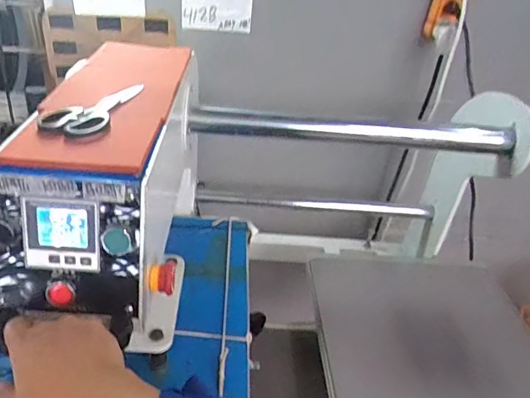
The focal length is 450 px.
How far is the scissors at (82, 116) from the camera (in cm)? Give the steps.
Opposite edges: (37, 123), (143, 89)
True span across the line of sight ≈ 12.8 cm
Span in pixels = √((143 − 37)² + (123 − 89)²) = 111 px
Distance = focal length × true span ÷ span in pixels = 450 × 12.8 ÷ 111 = 51.9 cm
